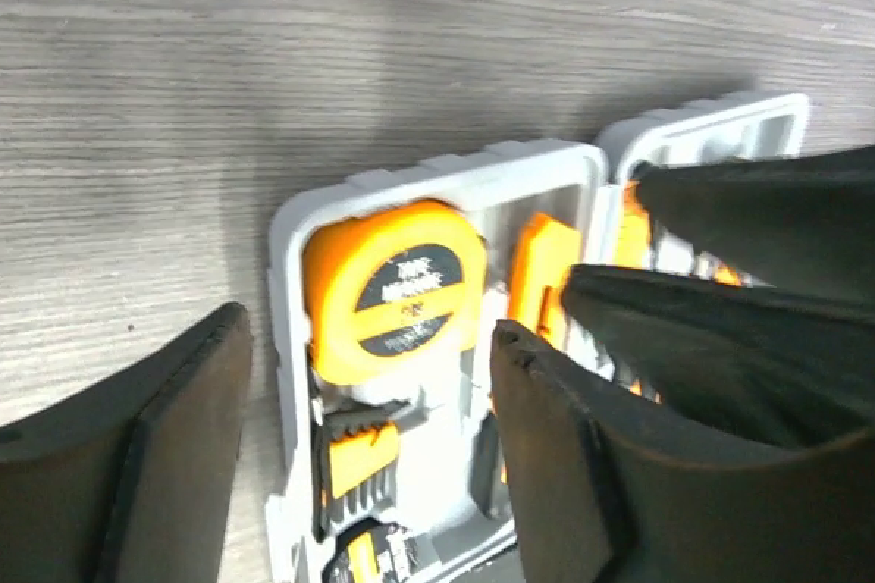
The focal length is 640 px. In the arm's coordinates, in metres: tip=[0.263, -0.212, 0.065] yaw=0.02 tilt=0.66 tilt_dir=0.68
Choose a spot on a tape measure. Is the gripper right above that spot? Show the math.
Tape measure: pixel (394, 272)
Going straight down, the gripper lands at: (308, 270)
Offset right in the image ≈ 0.024 m
Offset up in the image ≈ -0.005 m
Image right, in the arm's axes = (cos(yaw), sin(yaw)) = (cos(0.02), sin(0.02)) = (1.000, 0.020)
Image up, in the arm's axes = (-sin(yaw), cos(yaw)) = (-0.020, 1.000)
Move = offset right × image right + offset up × image up = 0.024 × (1.000, 0.020) + (-0.005) × (-0.020, 1.000) = (0.024, -0.005) m
Target = tip + move = (0.263, -0.212) + (0.024, -0.005) = (0.287, -0.217) m
Distance to move = √(0.024² + (-0.005)²) = 0.025 m
Lined up (within 0.02 m)? 0.025 ≥ 0.02, so no
